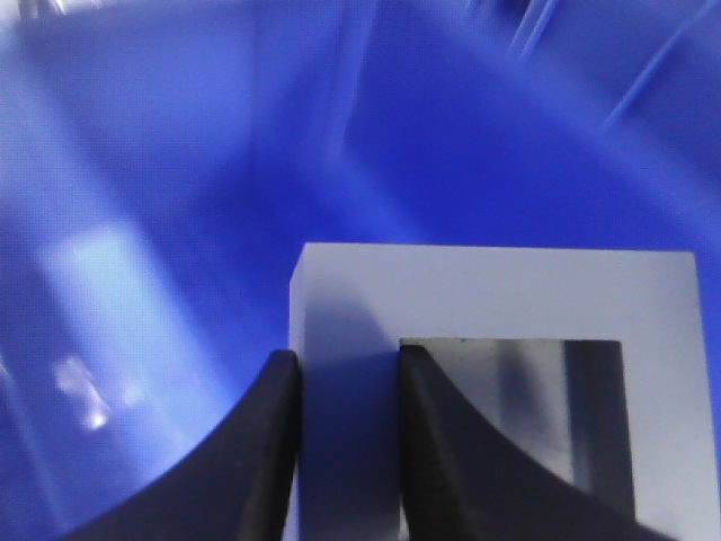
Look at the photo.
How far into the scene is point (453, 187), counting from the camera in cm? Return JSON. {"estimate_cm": 37.0}
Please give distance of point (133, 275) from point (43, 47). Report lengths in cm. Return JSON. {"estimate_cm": 14.9}
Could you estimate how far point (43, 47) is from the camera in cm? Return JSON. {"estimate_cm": 26.1}
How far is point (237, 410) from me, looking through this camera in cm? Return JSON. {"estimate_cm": 8.9}
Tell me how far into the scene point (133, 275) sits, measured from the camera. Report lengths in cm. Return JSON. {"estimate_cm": 36.0}
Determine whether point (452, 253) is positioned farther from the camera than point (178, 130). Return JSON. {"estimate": false}
